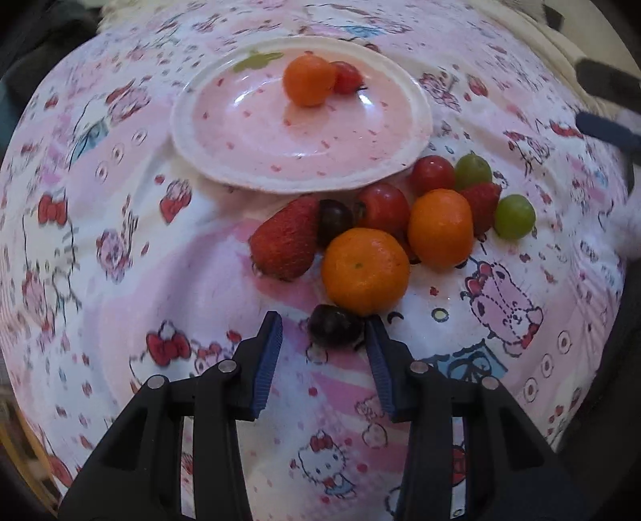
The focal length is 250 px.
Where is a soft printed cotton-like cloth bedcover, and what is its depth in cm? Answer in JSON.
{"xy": [120, 225], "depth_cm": 12.9}
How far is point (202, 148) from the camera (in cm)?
13.6
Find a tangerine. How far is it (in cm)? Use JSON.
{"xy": [365, 271], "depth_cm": 10.7}
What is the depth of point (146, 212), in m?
0.130
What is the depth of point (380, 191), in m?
0.127
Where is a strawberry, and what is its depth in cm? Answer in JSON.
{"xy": [285, 241], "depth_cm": 11.1}
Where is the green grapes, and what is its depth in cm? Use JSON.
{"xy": [514, 217], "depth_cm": 12.4}
